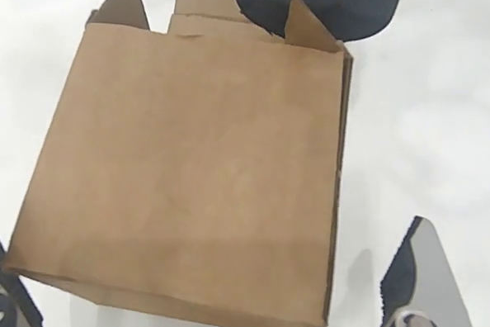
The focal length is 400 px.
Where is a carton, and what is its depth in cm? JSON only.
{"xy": [185, 183], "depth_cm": 9.6}
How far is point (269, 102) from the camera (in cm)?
10.4
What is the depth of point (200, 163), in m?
0.098
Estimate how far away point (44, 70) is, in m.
0.220
